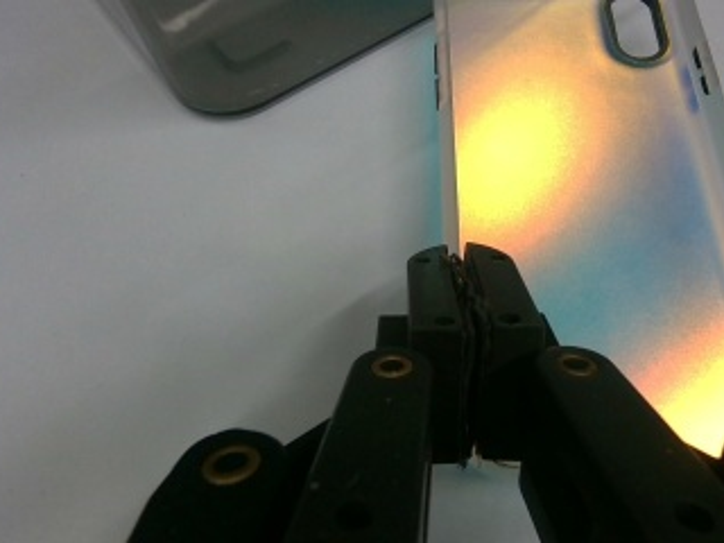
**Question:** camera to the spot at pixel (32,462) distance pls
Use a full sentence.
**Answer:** The spot at pixel (32,462) has a depth from the camera of 0.114 m.

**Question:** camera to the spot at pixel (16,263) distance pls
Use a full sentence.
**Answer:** The spot at pixel (16,263) has a depth from the camera of 0.137 m.

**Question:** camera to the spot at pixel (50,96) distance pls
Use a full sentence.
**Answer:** The spot at pixel (50,96) has a depth from the camera of 0.163 m.

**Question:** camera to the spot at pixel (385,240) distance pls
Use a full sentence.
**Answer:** The spot at pixel (385,240) has a depth from the camera of 0.133 m.

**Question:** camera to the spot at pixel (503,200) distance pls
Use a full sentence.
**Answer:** The spot at pixel (503,200) has a depth from the camera of 0.112 m.

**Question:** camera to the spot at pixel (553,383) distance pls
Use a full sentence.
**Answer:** The spot at pixel (553,383) has a depth from the camera of 0.063 m.

